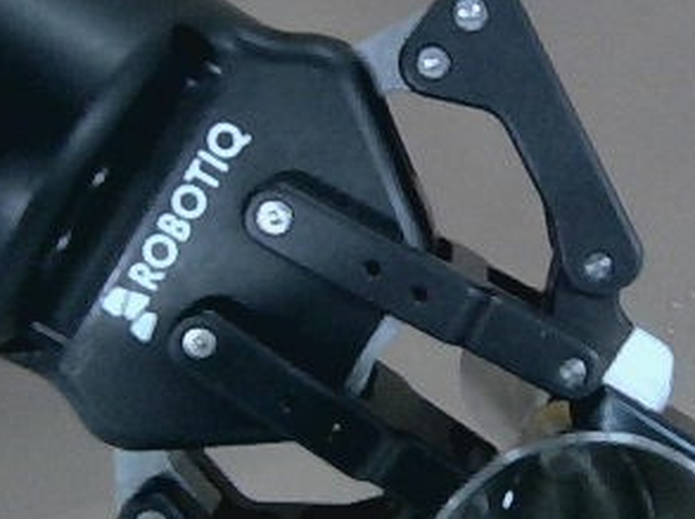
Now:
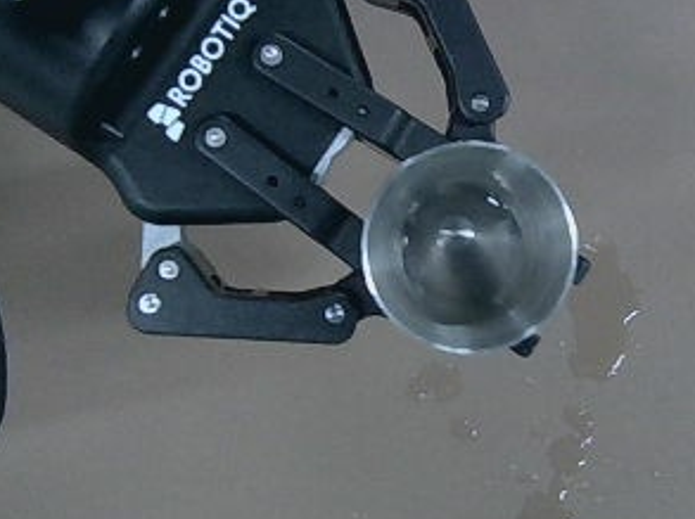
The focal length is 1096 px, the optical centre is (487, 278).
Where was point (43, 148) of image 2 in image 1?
hidden
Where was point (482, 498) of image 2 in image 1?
out of view
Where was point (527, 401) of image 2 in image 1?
hidden
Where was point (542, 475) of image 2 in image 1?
out of view
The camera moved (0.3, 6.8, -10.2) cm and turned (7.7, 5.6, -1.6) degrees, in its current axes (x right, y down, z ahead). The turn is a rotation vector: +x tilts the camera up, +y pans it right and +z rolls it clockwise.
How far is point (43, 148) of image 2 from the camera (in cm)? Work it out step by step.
In image 1: hidden, so can't triangulate
Estimated depth ~ 49.2 cm
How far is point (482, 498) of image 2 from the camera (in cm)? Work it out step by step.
In image 1: out of view, so can't triangulate
Estimated depth ~ 46.1 cm
